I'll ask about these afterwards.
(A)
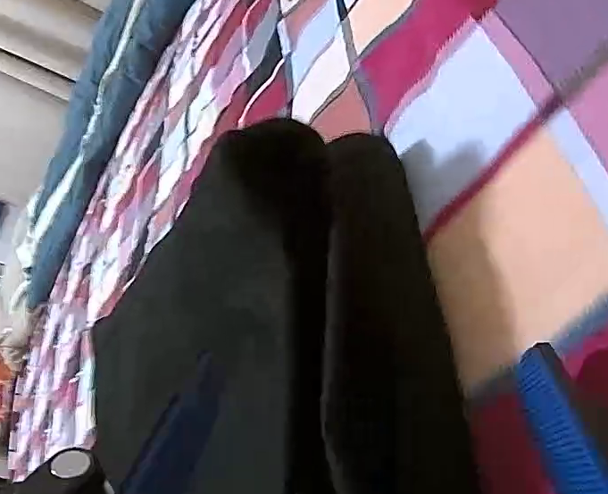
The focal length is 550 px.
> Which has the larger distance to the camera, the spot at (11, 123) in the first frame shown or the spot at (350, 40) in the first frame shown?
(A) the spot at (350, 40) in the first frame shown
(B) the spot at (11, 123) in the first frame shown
B
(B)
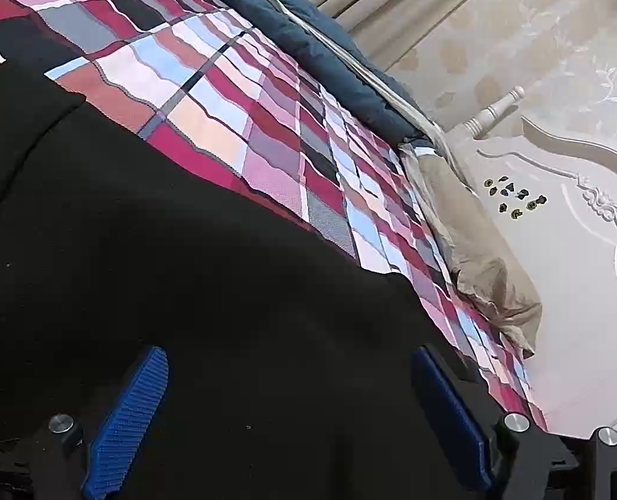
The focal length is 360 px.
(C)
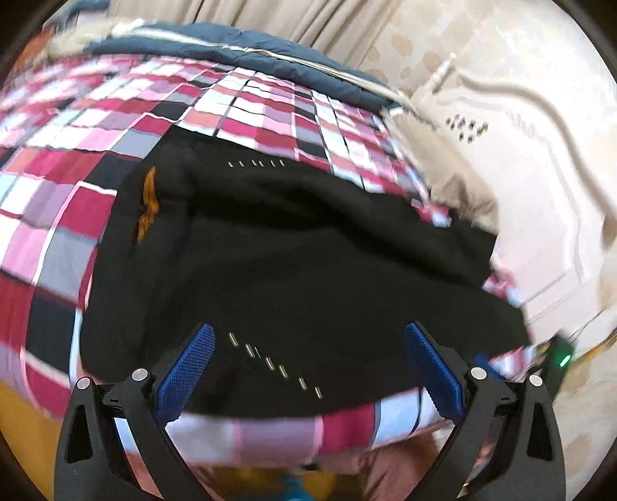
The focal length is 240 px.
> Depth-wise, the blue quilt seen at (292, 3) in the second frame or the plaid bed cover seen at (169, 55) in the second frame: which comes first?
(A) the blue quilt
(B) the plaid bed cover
B
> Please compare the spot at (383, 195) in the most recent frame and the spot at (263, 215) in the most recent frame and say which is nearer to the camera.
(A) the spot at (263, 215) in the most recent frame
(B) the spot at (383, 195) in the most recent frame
A
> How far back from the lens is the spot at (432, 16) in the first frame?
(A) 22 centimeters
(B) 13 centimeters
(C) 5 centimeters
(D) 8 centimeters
A
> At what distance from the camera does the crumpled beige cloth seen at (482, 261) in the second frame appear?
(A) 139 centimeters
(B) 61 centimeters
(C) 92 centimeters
B
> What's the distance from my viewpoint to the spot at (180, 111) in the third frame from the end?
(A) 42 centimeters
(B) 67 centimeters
B
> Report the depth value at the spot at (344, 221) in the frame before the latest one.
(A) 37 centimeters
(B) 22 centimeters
A
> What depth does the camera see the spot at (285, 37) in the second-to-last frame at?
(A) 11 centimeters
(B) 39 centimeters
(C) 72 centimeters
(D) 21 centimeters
C
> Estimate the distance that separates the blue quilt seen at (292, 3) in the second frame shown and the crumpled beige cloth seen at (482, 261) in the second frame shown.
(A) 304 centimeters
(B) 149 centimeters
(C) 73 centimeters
C
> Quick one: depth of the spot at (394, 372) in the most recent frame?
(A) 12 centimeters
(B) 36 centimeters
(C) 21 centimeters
C
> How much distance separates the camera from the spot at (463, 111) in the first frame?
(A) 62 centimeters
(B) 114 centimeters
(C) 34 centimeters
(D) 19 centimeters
D
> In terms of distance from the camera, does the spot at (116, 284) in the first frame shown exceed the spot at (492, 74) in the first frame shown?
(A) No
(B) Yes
B
